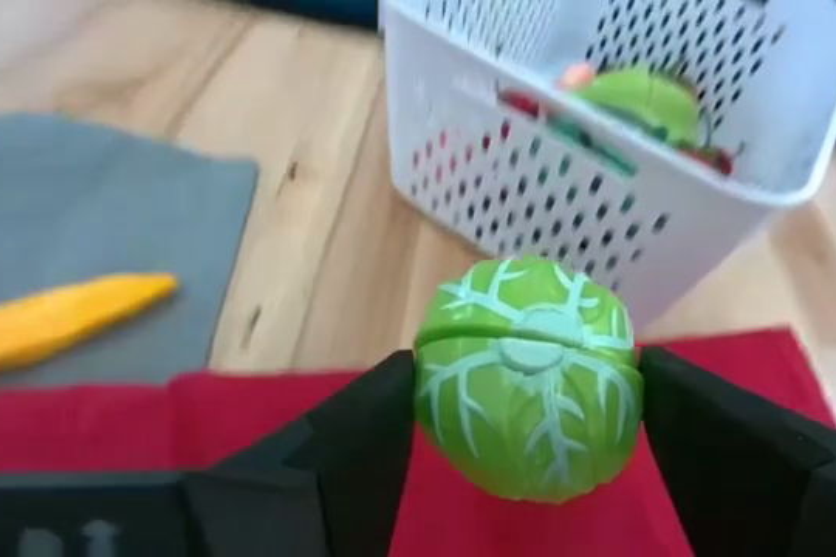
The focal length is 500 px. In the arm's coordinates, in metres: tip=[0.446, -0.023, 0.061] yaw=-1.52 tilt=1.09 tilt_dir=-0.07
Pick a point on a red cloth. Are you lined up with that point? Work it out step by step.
Red cloth: pixel (79, 427)
Spot straight below the gripper: (525, 370)
Gap right in the picture ≈ -0.106 m
Gap up in the picture ≈ 0.000 m
Picture right, in the arm's axes = (cos(yaw), sin(yaw)) = (cos(-1.52), sin(-1.52)) = (0.051, -0.999)
Picture up, in the arm's axes = (-sin(yaw), cos(yaw)) = (0.999, 0.051)
Move = gap right · picture right + gap up · picture up = -0.106 · (0.051, -0.999) + 0.000 · (0.999, 0.051) = (-0.005, 0.106) m
Target = tip + move = (0.446, -0.023) + (-0.005, 0.106) = (0.441, 0.083) m
Length of the move = √((-0.005)² + 0.106²) = 0.106 m
Lined up (within 0.02 m)? 0.106 ≥ 0.02, so no
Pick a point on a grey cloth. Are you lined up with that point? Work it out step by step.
Grey cloth: pixel (104, 203)
Spot straight below the gripper: (525, 370)
Gap right in the picture ≈ -0.139 m
Gap up in the picture ≈ 0.085 m
Picture right, in the arm's axes = (cos(yaw), sin(yaw)) = (cos(-1.52), sin(-1.52)) = (0.051, -0.999)
Picture up, in the arm's axes = (-sin(yaw), cos(yaw)) = (0.999, 0.051)
Move = gap right · picture right + gap up · picture up = -0.139 · (0.051, -0.999) + 0.085 · (0.999, 0.051) = (0.078, 0.143) m
Target = tip + move = (0.446, -0.023) + (0.078, 0.143) = (0.524, 0.120) m
Length of the move = √(0.078² + 0.143²) = 0.163 m
Lined up (within 0.02 m)? 0.163 ≥ 0.02, so no
